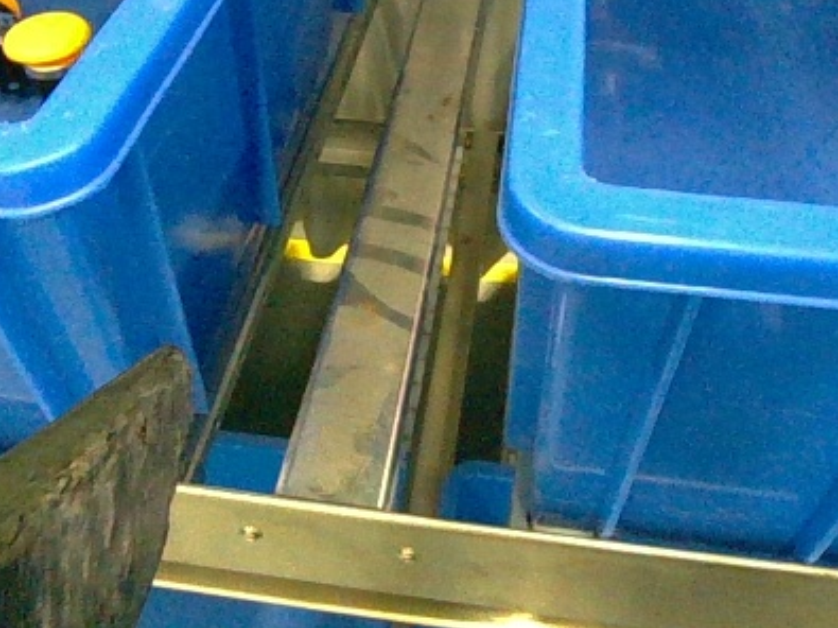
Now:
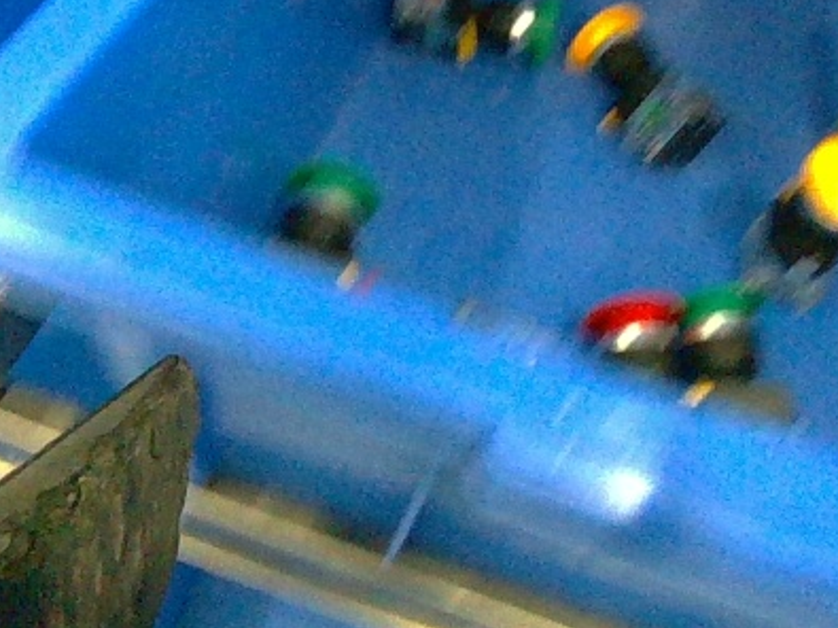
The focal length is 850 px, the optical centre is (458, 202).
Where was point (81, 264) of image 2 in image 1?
moved
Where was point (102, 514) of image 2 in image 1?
on the gripper
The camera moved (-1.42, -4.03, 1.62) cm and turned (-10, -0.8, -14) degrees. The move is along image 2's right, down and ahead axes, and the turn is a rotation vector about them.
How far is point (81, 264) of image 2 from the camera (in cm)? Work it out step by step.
In image 1: it moved, so can't triangulate
Estimated depth ≈ 13.8 cm
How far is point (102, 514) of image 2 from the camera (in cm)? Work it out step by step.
In image 1: it moves with the camera, so can't triangulate
Estimated depth ≈ 7.8 cm
